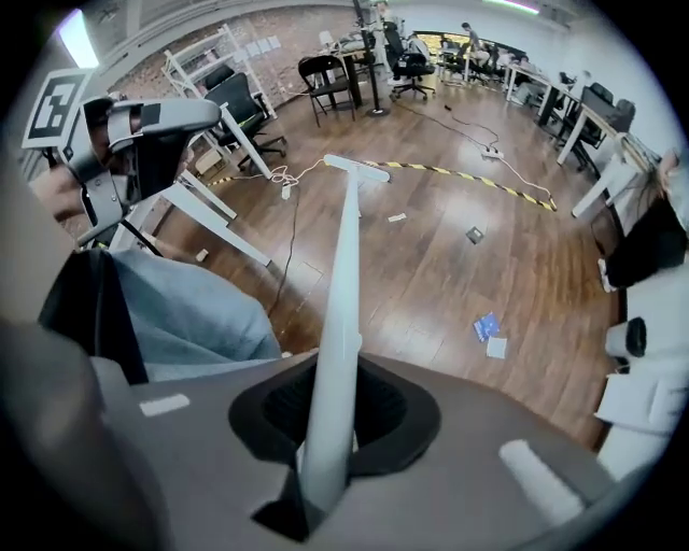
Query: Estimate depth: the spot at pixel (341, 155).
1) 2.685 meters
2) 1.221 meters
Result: 2
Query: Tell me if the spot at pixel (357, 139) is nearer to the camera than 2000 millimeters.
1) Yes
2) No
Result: 1
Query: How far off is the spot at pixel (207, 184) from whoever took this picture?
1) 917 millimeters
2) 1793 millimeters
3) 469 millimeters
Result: 2
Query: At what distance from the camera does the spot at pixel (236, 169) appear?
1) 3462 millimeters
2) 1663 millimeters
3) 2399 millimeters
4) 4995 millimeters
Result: 2
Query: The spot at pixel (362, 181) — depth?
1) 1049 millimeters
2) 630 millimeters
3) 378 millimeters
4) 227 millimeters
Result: 1
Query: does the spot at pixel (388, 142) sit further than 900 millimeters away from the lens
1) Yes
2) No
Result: 1
